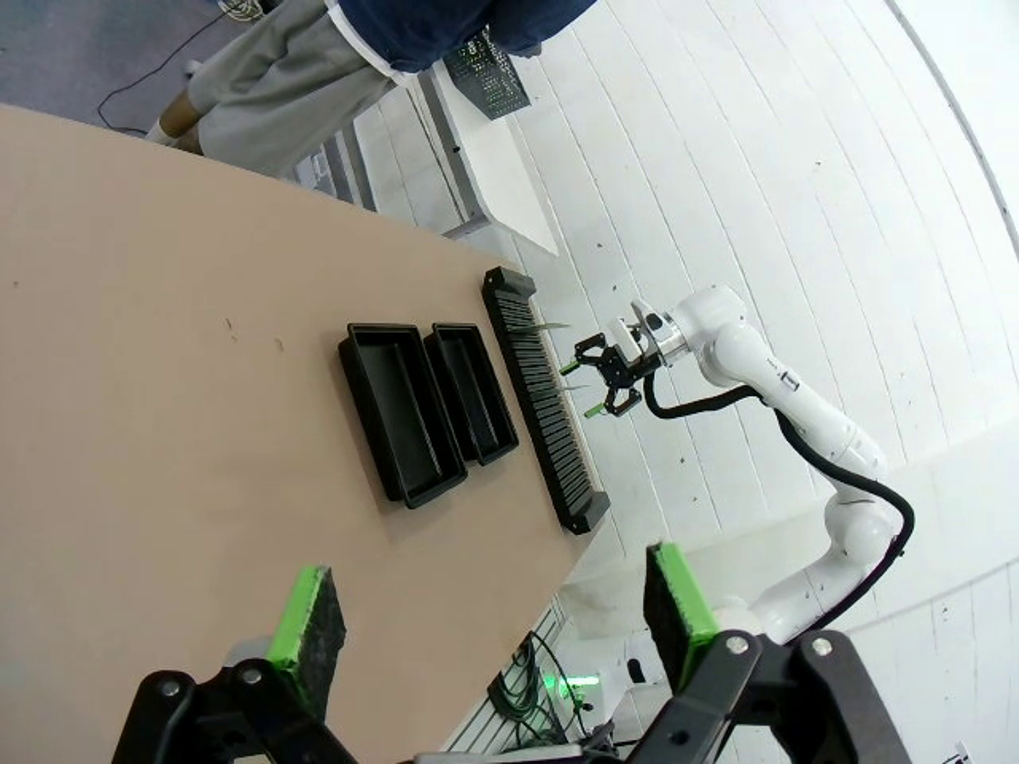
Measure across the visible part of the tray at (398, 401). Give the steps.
True size ≈ 18.9 cm
Edge pixels: (373, 325), (432, 499)
Size in the image = √((432 − 373)² + (499 − 325)²) = 184 px
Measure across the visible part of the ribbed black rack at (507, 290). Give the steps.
True size ≈ 47.7 cm
Edge pixels: (500, 268), (590, 529)
Size in the image = √((590 − 500)² + (529 − 268)²) = 276 px
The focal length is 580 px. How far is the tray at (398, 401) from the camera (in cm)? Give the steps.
Distance = focal length × true size ÷ size in the image = 580 × 18.9 ÷ 184 = 59.6 cm
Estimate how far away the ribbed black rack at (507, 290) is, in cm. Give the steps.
Distance = focal length × true size ÷ size in the image = 580 × 47.7 ÷ 276 = 100.2 cm
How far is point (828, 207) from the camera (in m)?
1.819
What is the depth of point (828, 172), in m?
1.806
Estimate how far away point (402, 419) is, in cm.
62.0
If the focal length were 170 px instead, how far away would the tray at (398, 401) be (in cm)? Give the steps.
Distance = focal length × true size ÷ size in the image = 170 × 18.9 ÷ 184 = 17.5 cm
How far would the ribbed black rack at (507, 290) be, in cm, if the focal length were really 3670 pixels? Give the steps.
Distance = focal length × true size ÷ size in the image = 3670 × 47.7 ÷ 276 = 634.3 cm
